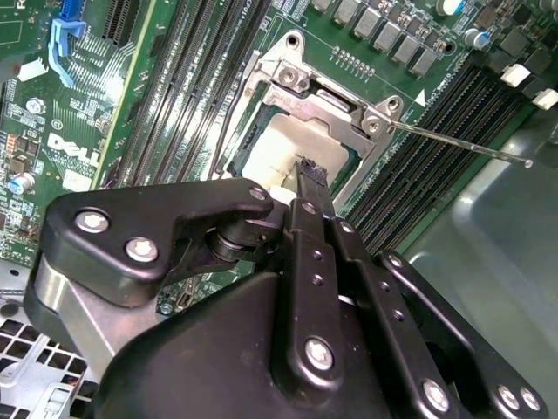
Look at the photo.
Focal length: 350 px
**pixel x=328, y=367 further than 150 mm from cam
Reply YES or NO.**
NO

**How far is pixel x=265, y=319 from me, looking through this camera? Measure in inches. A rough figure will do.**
3

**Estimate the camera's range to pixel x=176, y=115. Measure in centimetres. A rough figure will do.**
16

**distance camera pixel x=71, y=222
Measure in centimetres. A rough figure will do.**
7

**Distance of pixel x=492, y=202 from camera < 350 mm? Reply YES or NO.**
YES

